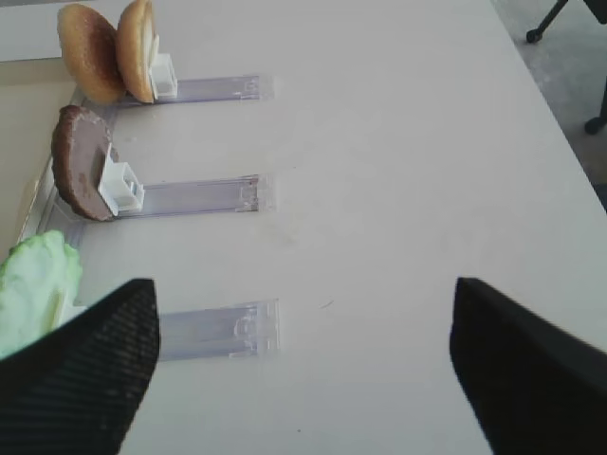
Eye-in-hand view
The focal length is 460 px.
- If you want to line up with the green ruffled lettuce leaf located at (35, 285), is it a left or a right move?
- left
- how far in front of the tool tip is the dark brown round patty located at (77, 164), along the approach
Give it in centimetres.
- 22 centimetres
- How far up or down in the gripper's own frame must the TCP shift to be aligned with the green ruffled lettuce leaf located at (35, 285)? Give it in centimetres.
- 7 centimetres down
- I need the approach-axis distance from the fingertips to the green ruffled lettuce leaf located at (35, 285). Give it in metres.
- 0.13 metres
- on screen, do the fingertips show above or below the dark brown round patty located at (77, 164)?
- below
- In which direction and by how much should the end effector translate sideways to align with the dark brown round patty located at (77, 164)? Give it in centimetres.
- 16 centimetres to the left
